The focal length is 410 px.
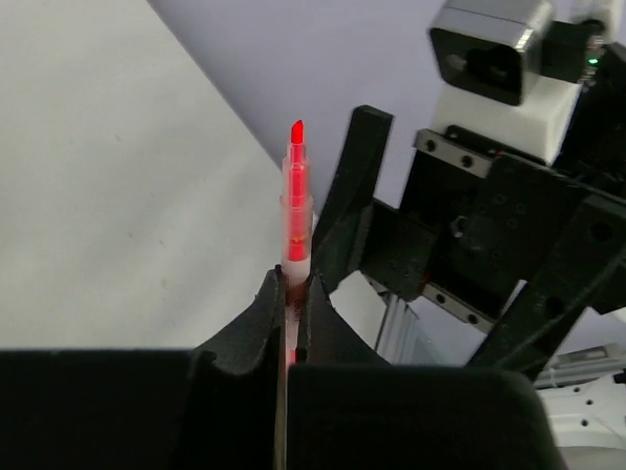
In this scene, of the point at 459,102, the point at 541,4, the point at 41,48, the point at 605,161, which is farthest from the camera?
the point at 41,48

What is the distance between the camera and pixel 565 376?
73.1 cm

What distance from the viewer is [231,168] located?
604 millimetres

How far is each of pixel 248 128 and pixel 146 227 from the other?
275 mm

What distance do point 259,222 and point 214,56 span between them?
291 mm

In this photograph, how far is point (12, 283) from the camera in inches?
13.78

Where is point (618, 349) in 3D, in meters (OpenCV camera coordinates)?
(0.536, 0.201, 0.711)

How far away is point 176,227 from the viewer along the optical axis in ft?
1.626

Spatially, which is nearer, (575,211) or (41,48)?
(575,211)

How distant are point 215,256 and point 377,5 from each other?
398 mm

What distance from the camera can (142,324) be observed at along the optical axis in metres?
0.421

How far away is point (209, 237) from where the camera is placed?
20.76 inches

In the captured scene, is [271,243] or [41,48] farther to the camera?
[271,243]

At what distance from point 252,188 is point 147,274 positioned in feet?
0.748

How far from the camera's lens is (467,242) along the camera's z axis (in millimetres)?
198

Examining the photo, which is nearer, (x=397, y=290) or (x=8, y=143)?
(x=397, y=290)

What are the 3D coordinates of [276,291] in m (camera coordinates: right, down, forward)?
(-0.010, 0.016, 0.120)

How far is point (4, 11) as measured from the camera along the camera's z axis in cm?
43.3

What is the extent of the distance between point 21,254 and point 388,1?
518mm

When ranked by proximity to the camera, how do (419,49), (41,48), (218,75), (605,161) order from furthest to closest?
(218,75)
(419,49)
(41,48)
(605,161)

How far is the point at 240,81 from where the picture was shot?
677 mm

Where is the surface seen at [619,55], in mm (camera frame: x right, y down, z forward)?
(147, -86, 193)

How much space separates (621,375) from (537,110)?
40.3 cm
